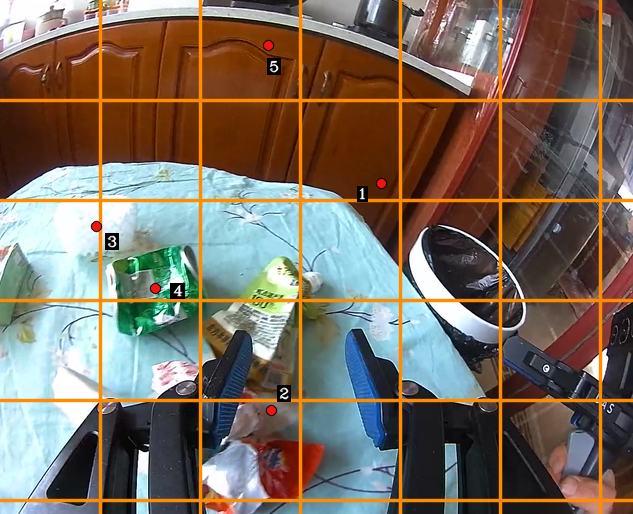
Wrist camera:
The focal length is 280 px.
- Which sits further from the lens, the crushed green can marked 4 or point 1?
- Point 1
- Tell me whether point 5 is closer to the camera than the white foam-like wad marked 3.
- No
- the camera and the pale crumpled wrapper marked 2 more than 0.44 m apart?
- No
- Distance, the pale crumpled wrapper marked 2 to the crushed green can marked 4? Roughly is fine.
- 0.13 m
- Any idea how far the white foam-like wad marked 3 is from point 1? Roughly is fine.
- 0.88 m
